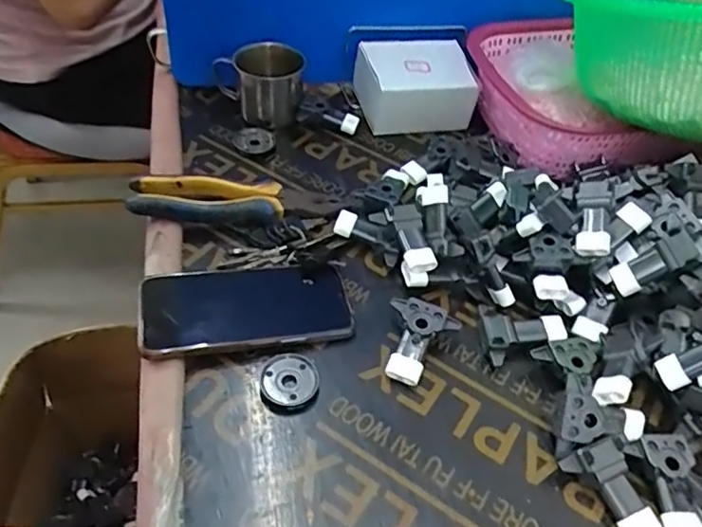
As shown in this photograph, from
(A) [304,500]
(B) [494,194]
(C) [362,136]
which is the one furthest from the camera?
(C) [362,136]

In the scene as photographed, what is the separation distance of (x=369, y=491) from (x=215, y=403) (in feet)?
0.407

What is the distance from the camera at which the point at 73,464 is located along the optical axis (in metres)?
0.808

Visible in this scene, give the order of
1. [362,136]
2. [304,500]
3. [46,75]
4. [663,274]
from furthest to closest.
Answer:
[46,75] → [362,136] → [663,274] → [304,500]

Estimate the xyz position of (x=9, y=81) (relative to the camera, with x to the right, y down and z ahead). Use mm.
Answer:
(-536, -286, 921)

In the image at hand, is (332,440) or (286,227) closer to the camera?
(332,440)

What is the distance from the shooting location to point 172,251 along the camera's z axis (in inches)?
20.32

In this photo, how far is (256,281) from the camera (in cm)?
49.6

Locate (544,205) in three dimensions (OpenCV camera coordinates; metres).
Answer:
(0.159, -0.048, 0.481)

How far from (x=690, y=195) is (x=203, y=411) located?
17.38 inches

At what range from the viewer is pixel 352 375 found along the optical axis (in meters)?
0.450

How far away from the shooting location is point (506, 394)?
1.480 feet

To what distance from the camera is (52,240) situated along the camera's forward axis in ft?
3.813

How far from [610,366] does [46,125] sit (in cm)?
88.6

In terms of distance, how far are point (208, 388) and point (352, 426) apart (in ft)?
0.356

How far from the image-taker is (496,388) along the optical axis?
1.492ft

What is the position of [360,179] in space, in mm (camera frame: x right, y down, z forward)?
(10, -87, 608)

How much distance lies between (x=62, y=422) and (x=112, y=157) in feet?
1.450

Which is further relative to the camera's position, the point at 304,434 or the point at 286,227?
the point at 286,227

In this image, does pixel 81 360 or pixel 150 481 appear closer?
pixel 150 481

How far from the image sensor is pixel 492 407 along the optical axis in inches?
17.43

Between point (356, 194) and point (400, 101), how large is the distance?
0.132 meters

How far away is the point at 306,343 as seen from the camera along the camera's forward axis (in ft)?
1.510
